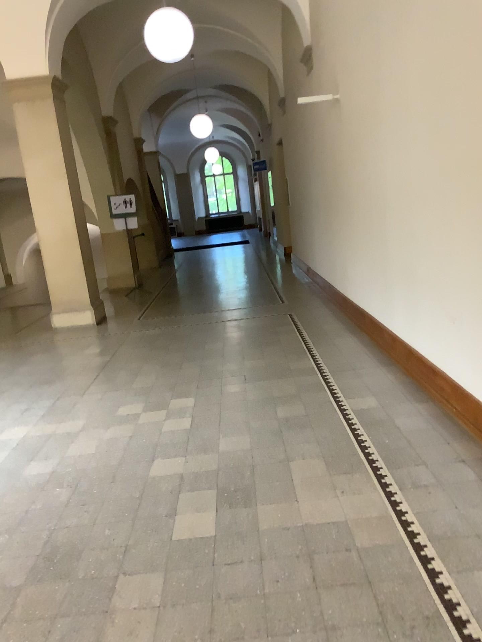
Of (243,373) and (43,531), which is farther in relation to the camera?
(243,373)

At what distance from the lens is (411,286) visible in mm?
3840

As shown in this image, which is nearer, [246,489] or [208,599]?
[208,599]

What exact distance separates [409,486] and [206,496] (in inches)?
40.0

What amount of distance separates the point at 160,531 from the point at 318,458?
0.98 meters

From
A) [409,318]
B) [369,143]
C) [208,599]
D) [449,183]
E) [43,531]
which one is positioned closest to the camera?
[208,599]

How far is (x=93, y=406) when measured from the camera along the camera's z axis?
4168 millimetres

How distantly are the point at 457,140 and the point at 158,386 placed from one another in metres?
2.90

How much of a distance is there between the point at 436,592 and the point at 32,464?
96.2 inches

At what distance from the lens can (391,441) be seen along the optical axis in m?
3.09

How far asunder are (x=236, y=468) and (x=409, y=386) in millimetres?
1604

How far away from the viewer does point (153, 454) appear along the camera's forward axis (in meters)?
3.28

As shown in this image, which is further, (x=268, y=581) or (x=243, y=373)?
(x=243, y=373)

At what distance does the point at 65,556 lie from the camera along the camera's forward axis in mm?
2367

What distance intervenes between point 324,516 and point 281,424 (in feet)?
3.57

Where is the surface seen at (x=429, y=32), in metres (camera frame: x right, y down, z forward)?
(1.09, -1.63, 3.08)

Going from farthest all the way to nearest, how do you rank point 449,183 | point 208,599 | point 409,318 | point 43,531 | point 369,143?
point 369,143 > point 409,318 > point 449,183 > point 43,531 > point 208,599

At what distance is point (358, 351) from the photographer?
4836 mm

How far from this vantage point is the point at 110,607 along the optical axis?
204 centimetres

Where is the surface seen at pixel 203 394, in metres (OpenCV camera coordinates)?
(-0.29, 0.63, 4.22)

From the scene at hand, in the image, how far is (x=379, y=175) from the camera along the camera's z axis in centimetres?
430

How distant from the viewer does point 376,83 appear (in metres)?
4.12

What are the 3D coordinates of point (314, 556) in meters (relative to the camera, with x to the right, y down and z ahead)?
(0.30, 1.00, 2.19)
